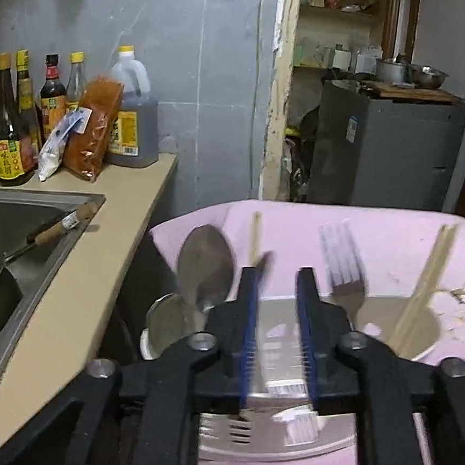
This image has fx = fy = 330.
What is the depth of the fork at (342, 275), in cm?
22.0
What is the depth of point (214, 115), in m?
0.722
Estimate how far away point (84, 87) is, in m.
0.627
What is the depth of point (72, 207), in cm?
47.8
